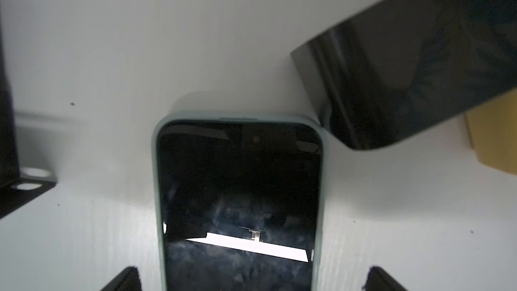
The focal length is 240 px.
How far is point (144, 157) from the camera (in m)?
0.113
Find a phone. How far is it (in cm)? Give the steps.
Pixel: (240, 213)
Opposite edges: (158, 235), (321, 235)
Span in pixels = 321 - 158 = 163 px
Physical span ≈ 7.4 cm
Depth = focal length × physical span / span in pixels = 240 × 7.4 / 163 = 10.9 cm
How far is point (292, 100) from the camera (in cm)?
10.5
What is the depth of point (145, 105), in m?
0.108
